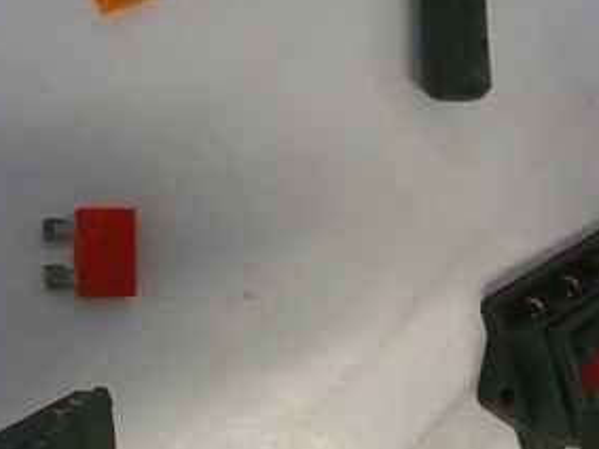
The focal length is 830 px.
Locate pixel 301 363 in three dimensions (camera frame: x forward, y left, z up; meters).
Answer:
(0.203, -0.001, -0.034)

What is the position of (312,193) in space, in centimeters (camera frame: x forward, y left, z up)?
(20.6, -0.3, 0.7)

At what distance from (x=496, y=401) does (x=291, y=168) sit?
0.293 feet

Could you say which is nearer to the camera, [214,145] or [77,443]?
[77,443]

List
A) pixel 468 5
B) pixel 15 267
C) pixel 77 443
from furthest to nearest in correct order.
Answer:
1. pixel 468 5
2. pixel 15 267
3. pixel 77 443

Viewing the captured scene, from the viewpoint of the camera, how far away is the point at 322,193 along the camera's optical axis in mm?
207

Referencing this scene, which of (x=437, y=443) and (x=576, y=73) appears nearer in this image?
(x=437, y=443)

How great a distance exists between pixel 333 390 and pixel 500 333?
55 mm

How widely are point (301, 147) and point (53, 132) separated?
59 millimetres

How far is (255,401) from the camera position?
0.644 ft

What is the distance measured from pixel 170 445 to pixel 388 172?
3.49 inches

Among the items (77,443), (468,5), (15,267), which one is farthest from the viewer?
(468,5)

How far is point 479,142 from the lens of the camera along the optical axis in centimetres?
23.5

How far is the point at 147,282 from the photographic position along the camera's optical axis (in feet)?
0.60

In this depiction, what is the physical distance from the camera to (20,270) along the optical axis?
6.68 inches

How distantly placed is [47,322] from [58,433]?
52mm

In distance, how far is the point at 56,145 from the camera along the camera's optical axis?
0.573ft

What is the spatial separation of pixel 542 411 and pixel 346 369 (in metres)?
0.06

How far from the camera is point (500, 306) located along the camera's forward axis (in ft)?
0.76

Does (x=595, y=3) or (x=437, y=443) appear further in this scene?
(x=595, y=3)

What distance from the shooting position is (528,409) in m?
0.23

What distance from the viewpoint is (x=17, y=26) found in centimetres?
17.2

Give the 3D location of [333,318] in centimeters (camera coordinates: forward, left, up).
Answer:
(20.8, -0.9, -2.4)
